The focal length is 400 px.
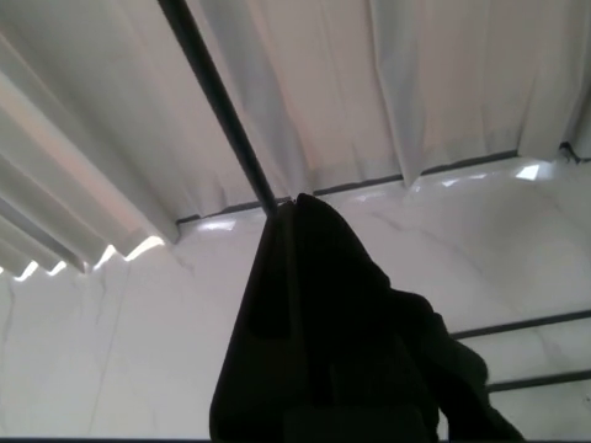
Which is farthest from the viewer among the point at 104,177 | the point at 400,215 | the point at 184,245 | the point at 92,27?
the point at 184,245

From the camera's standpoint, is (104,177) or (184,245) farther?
(184,245)

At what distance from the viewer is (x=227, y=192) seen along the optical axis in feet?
5.071

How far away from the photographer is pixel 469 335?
1.122 m

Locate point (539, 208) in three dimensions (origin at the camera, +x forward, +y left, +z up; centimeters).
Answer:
(130.1, -76.5, 4.0)

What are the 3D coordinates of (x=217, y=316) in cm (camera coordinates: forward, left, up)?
(134.6, 26.8, -32.9)

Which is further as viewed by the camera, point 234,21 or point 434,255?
point 434,255

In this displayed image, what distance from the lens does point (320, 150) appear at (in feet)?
4.654

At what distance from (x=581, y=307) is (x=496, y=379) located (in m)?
0.309

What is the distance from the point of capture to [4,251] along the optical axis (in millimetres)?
1591

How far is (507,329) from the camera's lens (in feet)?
3.640

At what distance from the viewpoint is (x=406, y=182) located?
1446 mm

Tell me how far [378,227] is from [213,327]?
2.176 ft

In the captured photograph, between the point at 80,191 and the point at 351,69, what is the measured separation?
3.297 ft

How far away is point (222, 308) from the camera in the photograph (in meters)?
1.363

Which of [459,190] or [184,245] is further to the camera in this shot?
[184,245]

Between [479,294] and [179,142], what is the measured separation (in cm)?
106.4

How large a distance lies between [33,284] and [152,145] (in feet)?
2.921

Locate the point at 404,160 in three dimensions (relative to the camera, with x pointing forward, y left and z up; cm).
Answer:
(138.2, -36.8, 20.6)

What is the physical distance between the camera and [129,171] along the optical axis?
1.368 m

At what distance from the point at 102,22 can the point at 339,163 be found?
0.867 m

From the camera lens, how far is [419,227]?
4.488ft

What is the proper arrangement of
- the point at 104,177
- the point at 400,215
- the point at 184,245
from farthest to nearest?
the point at 184,245 → the point at 400,215 → the point at 104,177
